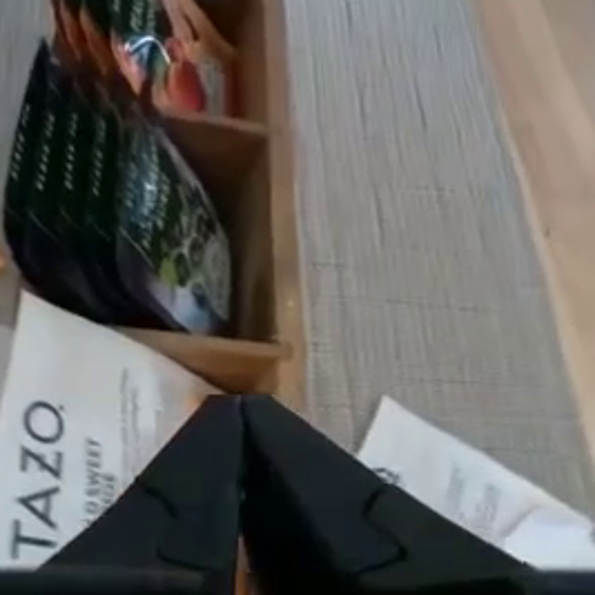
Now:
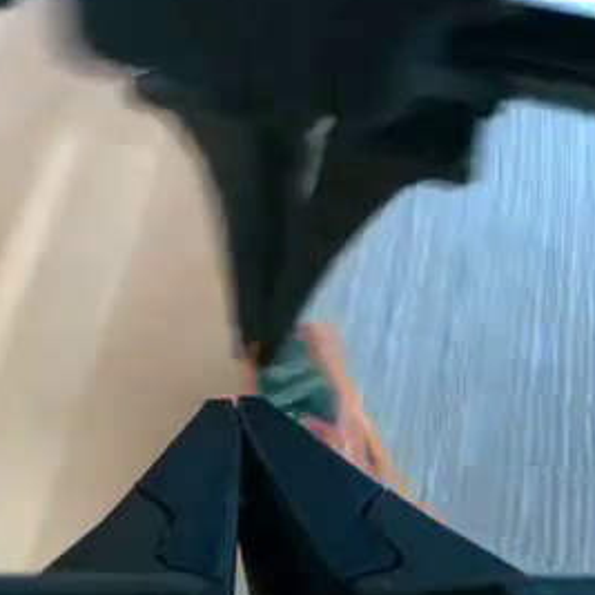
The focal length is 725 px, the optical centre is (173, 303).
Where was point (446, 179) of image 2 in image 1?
moved
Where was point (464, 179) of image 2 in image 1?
out of view
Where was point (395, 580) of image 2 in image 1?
on the gripper
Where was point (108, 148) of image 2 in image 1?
out of view
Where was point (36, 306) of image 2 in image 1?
out of view
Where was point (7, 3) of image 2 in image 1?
out of view
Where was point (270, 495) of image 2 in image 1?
on the gripper
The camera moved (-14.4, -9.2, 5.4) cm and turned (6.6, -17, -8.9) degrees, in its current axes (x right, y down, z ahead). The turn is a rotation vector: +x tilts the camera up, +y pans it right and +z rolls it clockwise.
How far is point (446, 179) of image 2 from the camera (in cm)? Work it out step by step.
In image 1: it moved, so can't triangulate
Estimated depth ≈ 14.5 cm
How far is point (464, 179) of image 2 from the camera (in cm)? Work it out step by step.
In image 1: out of view, so can't triangulate
Estimated depth ≈ 14.3 cm
